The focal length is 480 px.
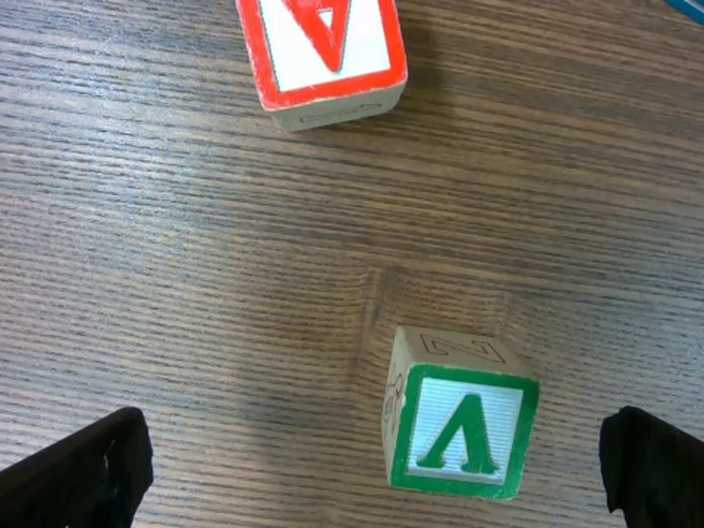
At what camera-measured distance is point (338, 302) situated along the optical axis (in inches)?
5.14

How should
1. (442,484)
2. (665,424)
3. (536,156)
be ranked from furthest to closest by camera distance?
1. (536,156)
2. (442,484)
3. (665,424)

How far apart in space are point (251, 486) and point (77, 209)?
0.294 feet

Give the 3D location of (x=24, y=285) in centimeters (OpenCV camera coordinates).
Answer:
(-8.7, 0.6, 13.2)

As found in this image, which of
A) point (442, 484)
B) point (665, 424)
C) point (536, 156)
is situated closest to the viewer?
point (665, 424)

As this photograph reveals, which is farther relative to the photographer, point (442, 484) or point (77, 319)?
point (77, 319)

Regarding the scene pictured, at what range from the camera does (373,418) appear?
0.135 m

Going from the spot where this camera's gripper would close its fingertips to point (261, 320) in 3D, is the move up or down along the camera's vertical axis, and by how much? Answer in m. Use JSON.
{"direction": "up", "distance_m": 0.019}

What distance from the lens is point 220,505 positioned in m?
0.139

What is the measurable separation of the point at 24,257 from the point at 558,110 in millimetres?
146

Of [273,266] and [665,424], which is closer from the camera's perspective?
[665,424]

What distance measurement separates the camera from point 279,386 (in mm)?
134

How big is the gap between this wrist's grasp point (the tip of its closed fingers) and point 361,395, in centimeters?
3.9

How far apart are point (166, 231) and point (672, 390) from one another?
15.0cm

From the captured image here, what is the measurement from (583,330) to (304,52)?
0.337ft

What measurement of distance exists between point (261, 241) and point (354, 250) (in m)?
0.025

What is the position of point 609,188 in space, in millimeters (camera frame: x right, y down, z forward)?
(70, -21, 125)

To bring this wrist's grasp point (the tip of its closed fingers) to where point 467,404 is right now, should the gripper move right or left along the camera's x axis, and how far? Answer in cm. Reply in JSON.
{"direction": "right", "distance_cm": 1.9}

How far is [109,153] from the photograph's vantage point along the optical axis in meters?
0.127

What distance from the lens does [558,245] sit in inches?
5.01

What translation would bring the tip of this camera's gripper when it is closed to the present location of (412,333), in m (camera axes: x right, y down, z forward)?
(0.010, -0.016, 0.027)

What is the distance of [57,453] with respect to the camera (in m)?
0.075

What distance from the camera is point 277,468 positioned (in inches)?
5.41

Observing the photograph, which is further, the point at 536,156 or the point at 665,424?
the point at 536,156

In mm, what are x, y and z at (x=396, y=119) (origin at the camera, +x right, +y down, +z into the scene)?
(12, -38, 124)

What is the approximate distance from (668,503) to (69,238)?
5.74 inches

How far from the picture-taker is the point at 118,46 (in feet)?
0.404
